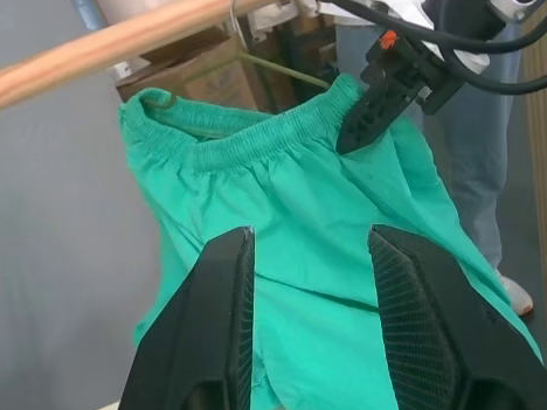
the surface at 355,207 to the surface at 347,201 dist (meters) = 0.008
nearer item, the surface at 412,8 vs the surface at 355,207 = surface at 412,8
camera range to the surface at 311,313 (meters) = 0.370
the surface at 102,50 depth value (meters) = 0.353
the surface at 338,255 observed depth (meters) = 0.374
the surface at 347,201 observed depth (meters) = 0.365
